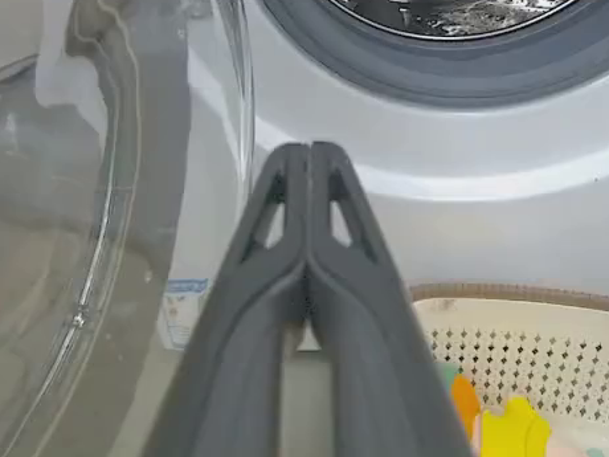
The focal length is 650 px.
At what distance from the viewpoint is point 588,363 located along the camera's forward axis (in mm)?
592

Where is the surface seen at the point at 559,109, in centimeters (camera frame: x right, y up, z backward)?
(19.5, 9.0, -48.3)

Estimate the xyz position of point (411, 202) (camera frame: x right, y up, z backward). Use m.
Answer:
(0.087, 0.022, -0.535)

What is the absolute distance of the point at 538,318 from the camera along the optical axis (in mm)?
576

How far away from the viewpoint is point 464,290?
576mm

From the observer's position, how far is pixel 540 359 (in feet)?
1.974

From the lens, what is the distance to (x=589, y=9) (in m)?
0.448

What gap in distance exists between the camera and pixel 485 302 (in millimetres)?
575

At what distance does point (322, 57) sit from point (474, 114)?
0.417ft

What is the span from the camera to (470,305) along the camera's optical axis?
0.578 meters

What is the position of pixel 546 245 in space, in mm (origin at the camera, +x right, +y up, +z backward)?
(208, -15, -563)

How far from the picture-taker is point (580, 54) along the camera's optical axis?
1.475 feet

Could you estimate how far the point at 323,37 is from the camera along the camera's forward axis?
454 millimetres
